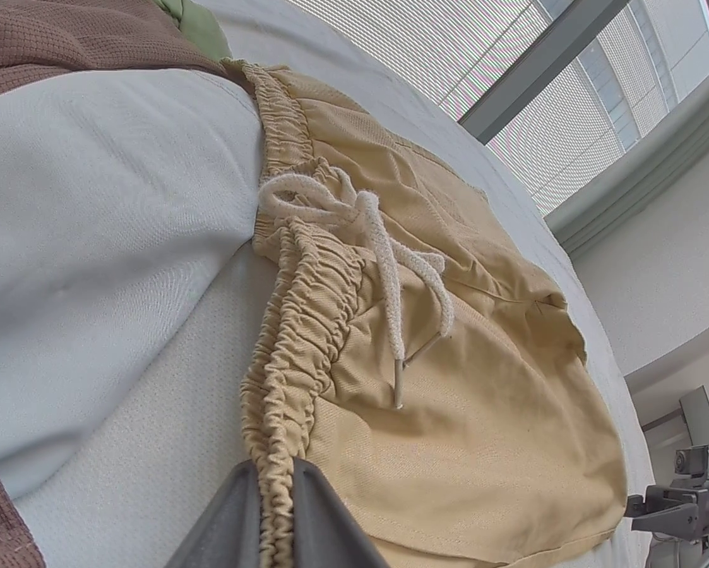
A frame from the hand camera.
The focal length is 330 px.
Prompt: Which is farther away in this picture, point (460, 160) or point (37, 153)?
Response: point (460, 160)

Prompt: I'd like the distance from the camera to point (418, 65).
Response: around 1153 mm

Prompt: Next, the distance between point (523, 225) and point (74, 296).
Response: around 812 mm

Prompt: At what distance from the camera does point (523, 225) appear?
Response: around 723 mm

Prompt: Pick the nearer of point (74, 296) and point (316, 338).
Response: point (74, 296)

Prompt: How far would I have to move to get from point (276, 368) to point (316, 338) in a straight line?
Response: around 18 mm

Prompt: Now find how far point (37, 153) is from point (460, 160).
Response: around 685 mm

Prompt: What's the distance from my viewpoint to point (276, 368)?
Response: around 88 mm

